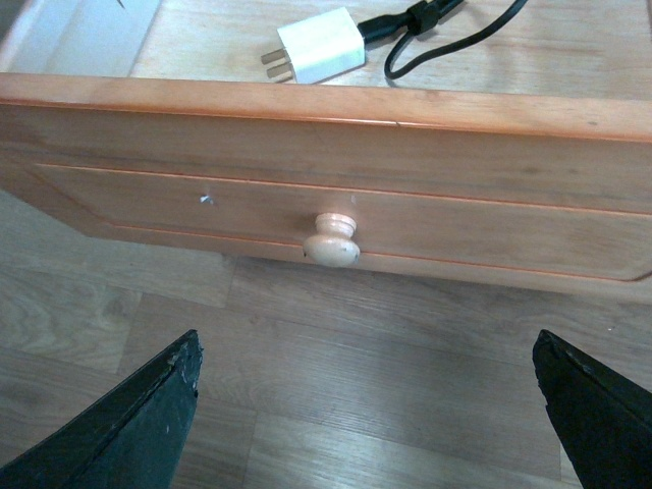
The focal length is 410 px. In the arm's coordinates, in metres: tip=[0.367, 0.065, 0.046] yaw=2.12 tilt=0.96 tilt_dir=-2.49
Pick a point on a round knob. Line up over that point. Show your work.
Round knob: pixel (332, 239)
Going straight down, the gripper lands at: (381, 415)
Offset right in the image: about -0.013 m
Offset up in the image: about 0.054 m
Image right, in the arm's axes = (cos(yaw), sin(yaw)) = (cos(2.12), sin(2.12)) = (-0.522, 0.853)
Image up, in the arm's axes = (-sin(yaw), cos(yaw)) = (-0.853, -0.522)
Move = offset right * image right + offset up * image up = -0.013 * (-0.522, 0.853) + 0.054 * (-0.853, -0.522) = (-0.039, -0.039) m
Goal = tip + move = (0.367, 0.065) + (-0.039, -0.039) = (0.328, 0.026) m
Distance to move = sqrt((-0.039)^2 + (-0.039)^2) = 0.055 m
Lined up before the move (within 0.02 m)? 0.055 >= 0.02, so no
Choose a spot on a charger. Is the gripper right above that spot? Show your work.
Charger: pixel (321, 45)
Going straight down, the gripper lands at: (381, 415)
Offset right in the image: about -0.023 m
Offset up in the image: about 0.195 m
Image right, in the arm's axes = (cos(yaw), sin(yaw)) = (cos(2.12), sin(2.12)) = (-0.522, 0.853)
Image up, in the arm's axes = (-sin(yaw), cos(yaw)) = (-0.853, -0.522)
Move = offset right * image right + offset up * image up = -0.023 * (-0.522, 0.853) + 0.195 * (-0.853, -0.522) = (-0.154, -0.121) m
Goal = tip + move = (0.367, 0.065) + (-0.154, -0.121) = (0.213, -0.056) m
Distance to move = sqrt((-0.154)^2 + (-0.121)^2) = 0.196 m
Lined up (within 0.02 m)? 0.196 >= 0.02, so no
